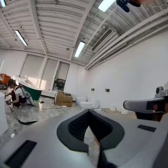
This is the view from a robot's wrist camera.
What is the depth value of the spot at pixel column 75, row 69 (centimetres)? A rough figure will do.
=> 394 centimetres
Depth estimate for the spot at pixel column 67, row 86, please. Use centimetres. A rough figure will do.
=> 371 centimetres
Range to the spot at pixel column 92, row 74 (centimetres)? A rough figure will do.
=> 344 centimetres
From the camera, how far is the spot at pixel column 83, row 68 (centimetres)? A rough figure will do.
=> 415 centimetres
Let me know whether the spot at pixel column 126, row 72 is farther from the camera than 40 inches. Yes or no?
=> yes
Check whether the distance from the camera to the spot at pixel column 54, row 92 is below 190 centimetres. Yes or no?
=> no
